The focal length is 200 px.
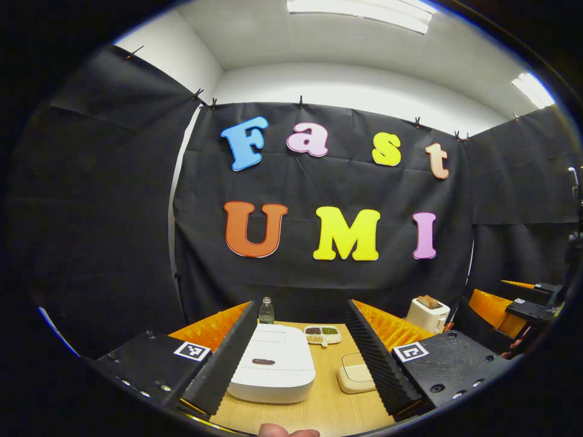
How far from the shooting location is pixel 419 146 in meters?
0.889

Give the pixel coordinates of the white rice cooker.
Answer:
(272, 371)

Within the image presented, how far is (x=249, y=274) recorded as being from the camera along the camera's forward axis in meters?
0.857

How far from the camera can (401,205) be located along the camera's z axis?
870mm

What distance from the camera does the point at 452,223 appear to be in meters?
0.833

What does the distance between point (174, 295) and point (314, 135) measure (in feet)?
3.917

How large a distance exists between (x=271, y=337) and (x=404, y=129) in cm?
130.0

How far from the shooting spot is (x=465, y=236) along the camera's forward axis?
0.790 m

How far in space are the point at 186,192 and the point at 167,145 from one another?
0.294 meters

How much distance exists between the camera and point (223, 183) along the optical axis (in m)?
0.911

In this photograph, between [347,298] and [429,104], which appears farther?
[429,104]

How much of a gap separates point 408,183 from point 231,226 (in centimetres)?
92.9

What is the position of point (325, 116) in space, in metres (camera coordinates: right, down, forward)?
(0.177, -0.646, 0.925)

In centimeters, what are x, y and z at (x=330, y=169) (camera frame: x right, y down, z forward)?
(18.6, -27.7, 91.0)

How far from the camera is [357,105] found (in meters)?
0.957

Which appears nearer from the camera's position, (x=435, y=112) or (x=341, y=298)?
(x=341, y=298)

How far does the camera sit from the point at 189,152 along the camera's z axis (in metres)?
0.890

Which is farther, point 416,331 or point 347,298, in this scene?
point 347,298
